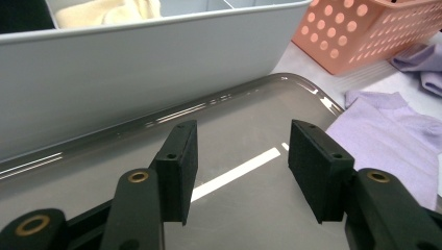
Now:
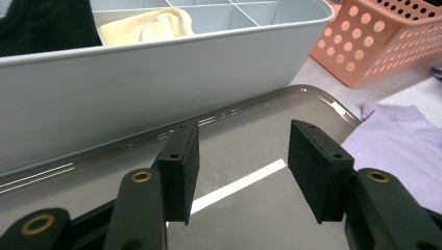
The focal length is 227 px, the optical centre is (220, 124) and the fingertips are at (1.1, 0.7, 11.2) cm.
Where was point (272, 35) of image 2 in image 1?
[253, 19]
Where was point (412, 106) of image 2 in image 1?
[396, 93]
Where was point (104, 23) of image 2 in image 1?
[63, 7]
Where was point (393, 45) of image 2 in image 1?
[376, 30]
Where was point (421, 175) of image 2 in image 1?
[402, 163]
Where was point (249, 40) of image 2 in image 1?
[229, 23]
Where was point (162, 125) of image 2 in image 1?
[147, 114]
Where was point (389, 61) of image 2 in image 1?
[373, 48]
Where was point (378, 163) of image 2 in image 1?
[360, 152]
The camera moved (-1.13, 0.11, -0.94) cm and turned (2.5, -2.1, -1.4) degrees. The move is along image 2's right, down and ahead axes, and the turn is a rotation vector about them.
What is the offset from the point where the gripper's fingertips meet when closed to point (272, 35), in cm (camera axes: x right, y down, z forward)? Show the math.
In image 1: (253, 19)
Lens distortion: small
Without the rotation = (253, 19) rotated by (-2.5, 2.1, 1.4) degrees = (263, 31)
Disparity in x = 263 - 272 = -9 px, too small to triangulate
Depth ≈ 15.2 cm
Right of the camera = (x - centre x) * depth / focal length = (272 - 220) * 15.2 / 227 = 3.5 cm
Down from the camera = (y - centre y) * depth / focal length = (35 - 124) * 15.2 / 227 = -6.0 cm
Offset = (right, down, depth) - fingertips = (3.5, -6.0, 15.2) - (1.1, 0.7, 11.2) = (2.4, -6.7, 4.0) cm
Between the fingers? no
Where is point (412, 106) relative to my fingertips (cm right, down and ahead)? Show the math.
In image 1: (396, 93)
Lens distortion: small
Without the rotation = (396, 93) rotated by (-2.5, 2.1, 1.4) degrees = (409, 107)
Disparity in x = 409 - 412 = -3 px, too small to triangulate
Depth ≈ 23.5 cm
Right of the camera ≈ 20.2 cm
Down from the camera ≈ -1.8 cm
Offset = (right, down, depth) - fingertips = (20.2, -1.8, 23.5) - (1.1, 0.7, 11.2) = (19.1, -2.5, 12.3) cm
Between the fingers? no
